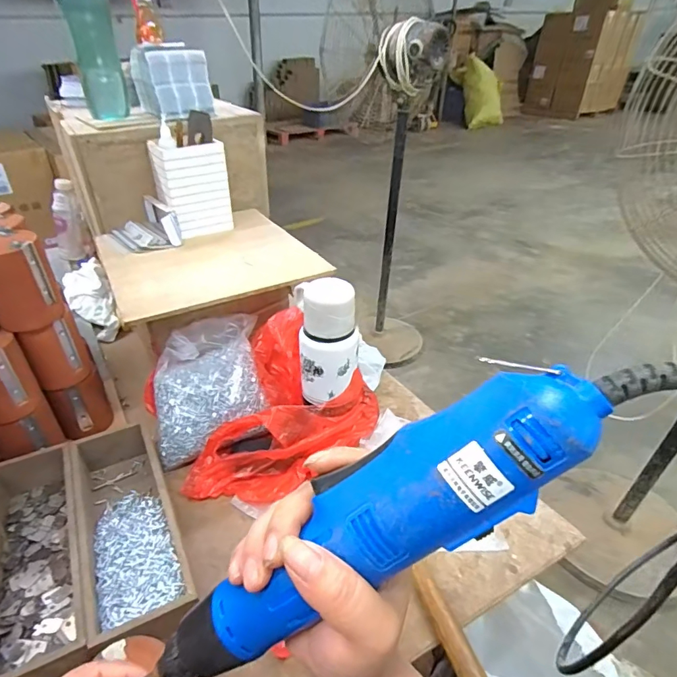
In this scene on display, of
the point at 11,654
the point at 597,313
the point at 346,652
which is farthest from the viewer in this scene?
the point at 597,313

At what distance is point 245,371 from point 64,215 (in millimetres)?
729

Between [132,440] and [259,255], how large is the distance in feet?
1.087

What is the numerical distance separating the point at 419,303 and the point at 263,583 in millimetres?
2192

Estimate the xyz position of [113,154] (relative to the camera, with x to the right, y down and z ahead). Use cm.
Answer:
(-36.8, -29.6, 73.8)

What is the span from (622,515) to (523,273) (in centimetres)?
159.3

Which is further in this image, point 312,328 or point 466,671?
point 312,328

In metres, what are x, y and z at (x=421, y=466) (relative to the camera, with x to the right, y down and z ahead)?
(0.031, 0.050, 0.173)

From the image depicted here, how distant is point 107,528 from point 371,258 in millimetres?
2457

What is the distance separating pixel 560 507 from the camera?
51.04 inches

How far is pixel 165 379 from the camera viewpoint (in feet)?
2.005

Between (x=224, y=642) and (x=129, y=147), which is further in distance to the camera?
(x=129, y=147)

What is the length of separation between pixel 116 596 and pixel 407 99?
59.96 inches

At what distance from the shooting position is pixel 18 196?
6.573 feet

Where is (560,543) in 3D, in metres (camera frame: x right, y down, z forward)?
(0.259, 0.243, 0.533)

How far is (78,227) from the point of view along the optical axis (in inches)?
42.22

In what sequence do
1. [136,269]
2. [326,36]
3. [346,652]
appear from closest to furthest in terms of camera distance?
[346,652] < [136,269] < [326,36]

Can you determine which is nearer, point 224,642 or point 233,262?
point 224,642

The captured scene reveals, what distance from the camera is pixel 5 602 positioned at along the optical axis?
15.83 inches

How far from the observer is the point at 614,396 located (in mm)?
167

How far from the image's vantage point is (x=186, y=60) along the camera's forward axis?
766 mm

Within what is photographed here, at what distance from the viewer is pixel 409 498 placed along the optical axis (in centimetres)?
17.1

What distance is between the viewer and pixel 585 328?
222.6 cm
